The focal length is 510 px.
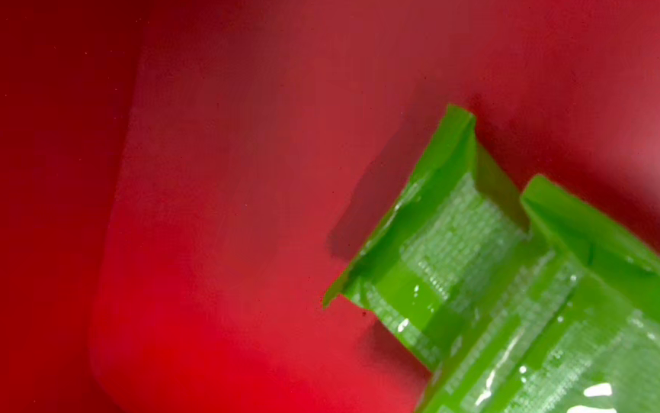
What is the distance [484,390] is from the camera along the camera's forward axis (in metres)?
0.103

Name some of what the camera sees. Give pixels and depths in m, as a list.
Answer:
- red storage box [16, 258]: 0.134 m

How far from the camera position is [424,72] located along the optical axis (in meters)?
0.112

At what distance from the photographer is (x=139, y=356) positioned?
17.4 centimetres

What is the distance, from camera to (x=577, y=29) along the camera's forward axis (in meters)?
0.097

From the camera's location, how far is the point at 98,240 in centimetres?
16.1

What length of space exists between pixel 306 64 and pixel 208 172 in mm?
39

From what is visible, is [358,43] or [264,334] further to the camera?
[264,334]

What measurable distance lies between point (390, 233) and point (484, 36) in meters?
0.043

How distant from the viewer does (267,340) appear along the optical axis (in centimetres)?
15.3

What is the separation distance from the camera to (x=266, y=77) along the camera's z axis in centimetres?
12.7

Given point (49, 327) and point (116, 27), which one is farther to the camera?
point (49, 327)

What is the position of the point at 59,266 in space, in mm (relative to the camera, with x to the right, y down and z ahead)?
(-68, 15, 150)

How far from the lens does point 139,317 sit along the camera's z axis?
0.169 metres

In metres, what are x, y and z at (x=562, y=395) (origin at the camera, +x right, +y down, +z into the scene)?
(0.047, 0.036, 0.095)

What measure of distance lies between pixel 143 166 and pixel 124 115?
0.041ft

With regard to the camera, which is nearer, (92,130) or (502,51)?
(502,51)

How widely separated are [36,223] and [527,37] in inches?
4.56
